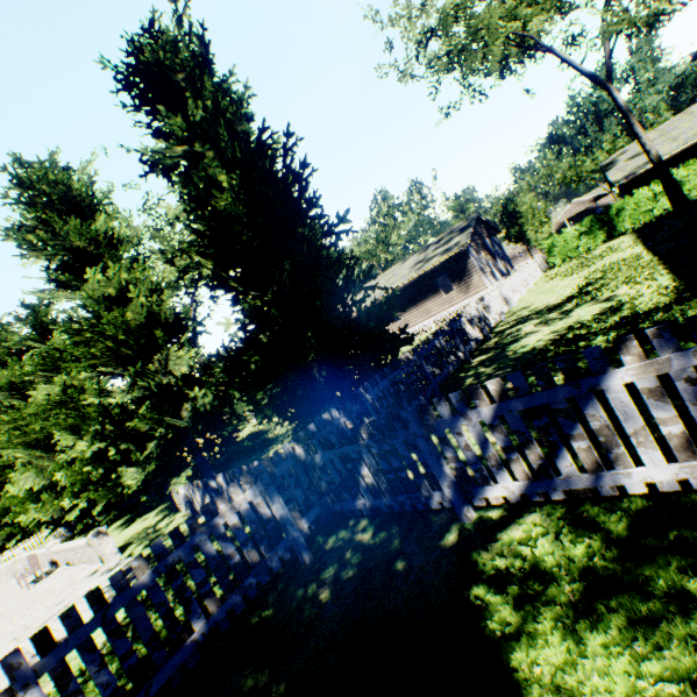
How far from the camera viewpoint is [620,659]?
82.6 inches

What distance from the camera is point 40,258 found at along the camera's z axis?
41.5 feet

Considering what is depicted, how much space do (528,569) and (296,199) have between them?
9.43m

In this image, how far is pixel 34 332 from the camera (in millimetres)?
16776

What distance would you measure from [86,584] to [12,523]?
21.8 metres

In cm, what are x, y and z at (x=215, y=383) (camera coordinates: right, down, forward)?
(-473, 123, 1328)

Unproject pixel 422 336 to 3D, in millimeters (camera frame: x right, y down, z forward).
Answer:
(5761, -926, 28842)

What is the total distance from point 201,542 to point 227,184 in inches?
292

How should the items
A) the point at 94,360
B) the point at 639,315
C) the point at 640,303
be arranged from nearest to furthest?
the point at 639,315 < the point at 640,303 < the point at 94,360

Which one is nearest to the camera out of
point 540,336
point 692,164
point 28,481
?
point 540,336

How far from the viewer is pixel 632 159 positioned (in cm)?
2647

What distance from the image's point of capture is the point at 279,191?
356 inches

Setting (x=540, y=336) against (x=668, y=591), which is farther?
(x=540, y=336)

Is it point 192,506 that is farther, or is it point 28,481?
point 28,481

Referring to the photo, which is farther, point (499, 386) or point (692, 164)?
point (692, 164)

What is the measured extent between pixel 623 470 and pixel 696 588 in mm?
905

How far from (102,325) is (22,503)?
12974 millimetres

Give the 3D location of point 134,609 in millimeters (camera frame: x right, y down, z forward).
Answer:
(-2067, 2512, 3636)

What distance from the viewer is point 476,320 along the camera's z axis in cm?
1331

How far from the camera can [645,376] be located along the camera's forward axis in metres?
2.65

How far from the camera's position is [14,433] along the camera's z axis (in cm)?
1750

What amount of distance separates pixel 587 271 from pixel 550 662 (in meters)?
17.7

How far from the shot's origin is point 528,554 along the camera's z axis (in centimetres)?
305
